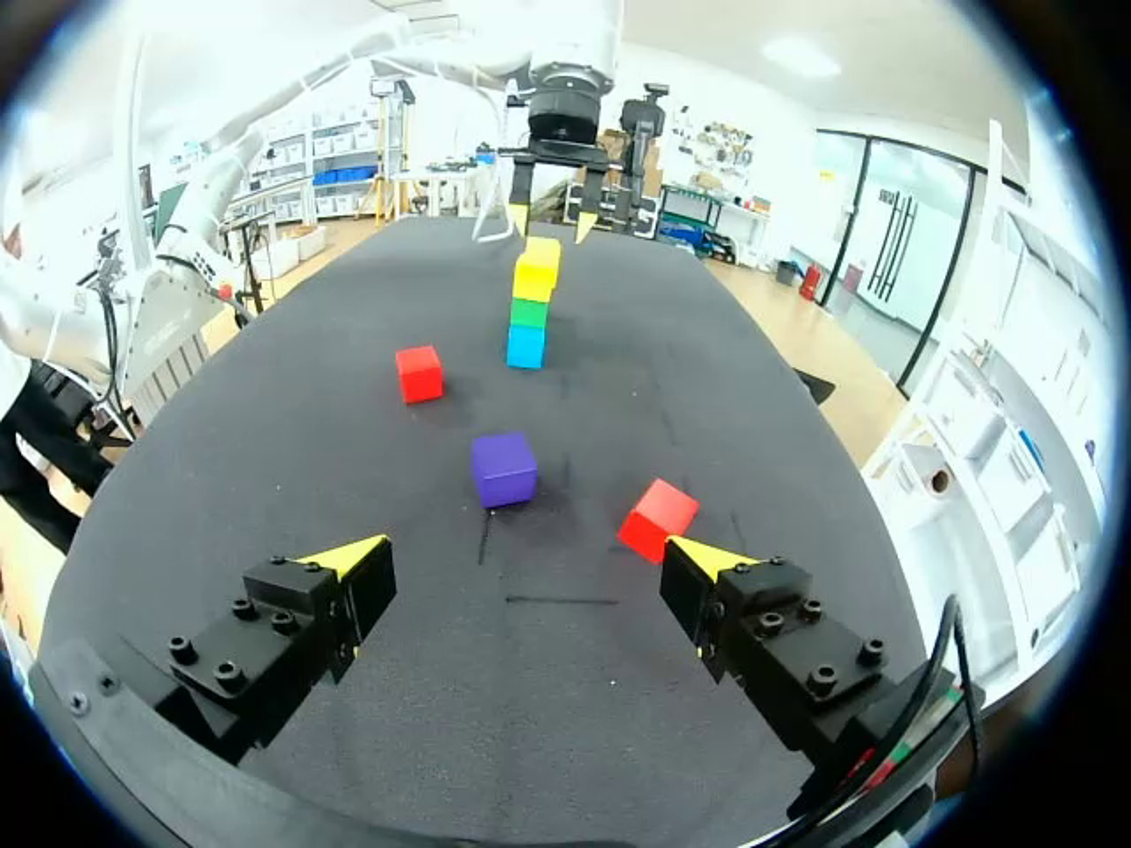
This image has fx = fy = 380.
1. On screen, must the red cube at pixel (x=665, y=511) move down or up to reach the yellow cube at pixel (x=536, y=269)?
Up.
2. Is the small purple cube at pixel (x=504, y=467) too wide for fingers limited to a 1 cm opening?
Yes.
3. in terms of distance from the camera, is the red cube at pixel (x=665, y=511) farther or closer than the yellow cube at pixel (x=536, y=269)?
Closer.
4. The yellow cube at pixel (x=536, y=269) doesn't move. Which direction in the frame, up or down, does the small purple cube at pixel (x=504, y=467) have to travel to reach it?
Up.
